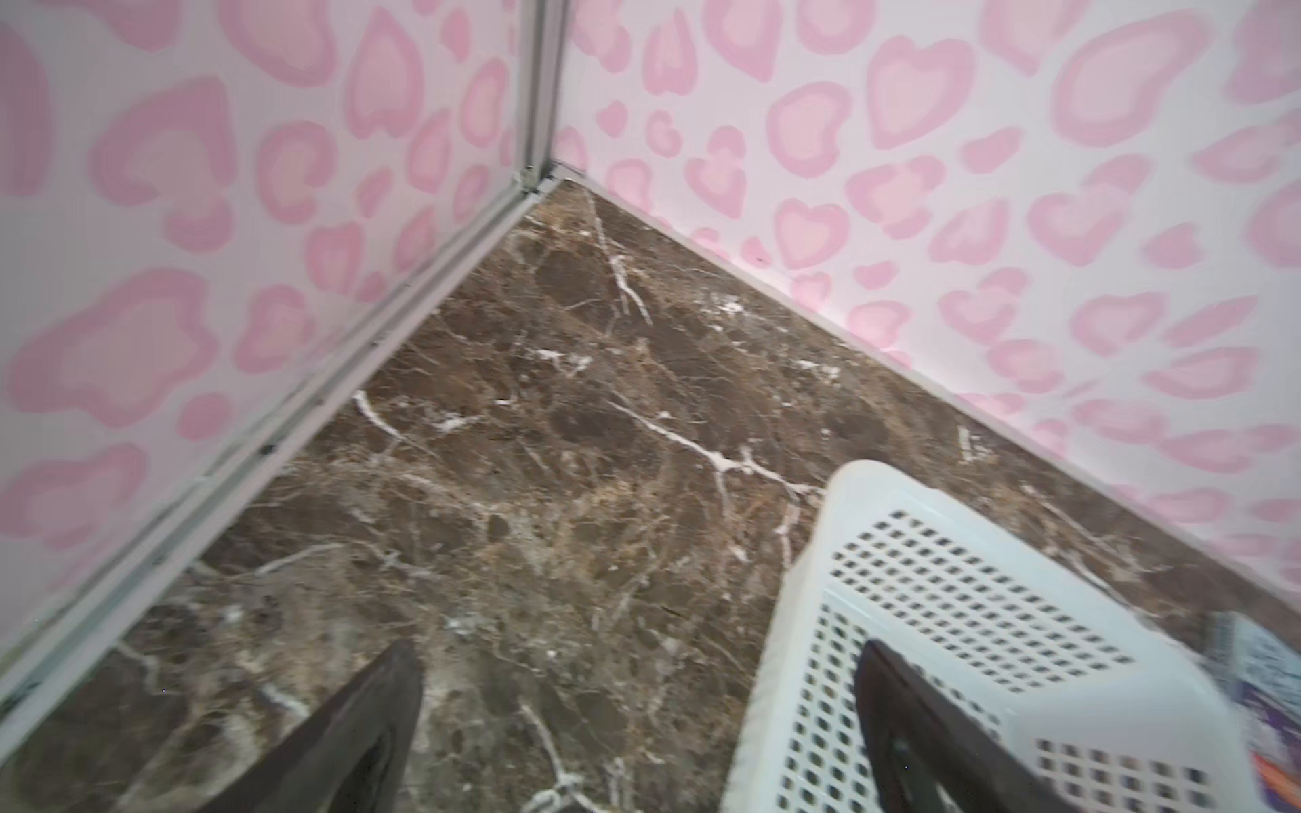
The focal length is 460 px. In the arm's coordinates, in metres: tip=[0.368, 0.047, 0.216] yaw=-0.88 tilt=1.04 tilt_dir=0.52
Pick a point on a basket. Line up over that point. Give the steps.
Basket: pixel (1091, 696)
Going straight down, the gripper lands at: (529, 692)
Gap right in the picture ≈ 0.360 m
Gap up in the picture ≈ -0.006 m
Picture right, in the arm's axes = (cos(yaw), sin(yaw)) = (cos(-0.88), sin(-0.88)) = (0.637, -0.771)
Picture up, in the arm's axes = (-sin(yaw), cos(yaw)) = (0.771, 0.637)
Move = gap right × picture right + gap up × picture up = 0.360 × (0.637, -0.771) + (-0.006) × (0.771, 0.637) = (0.225, -0.281) m
Goal = tip + move = (0.368, 0.047) + (0.225, -0.281) = (0.593, -0.234) m
Distance to move = √(0.225² + (-0.281)²) = 0.360 m
Lined up before moving (within 0.02 m)? 0.360 ≥ 0.02, so no
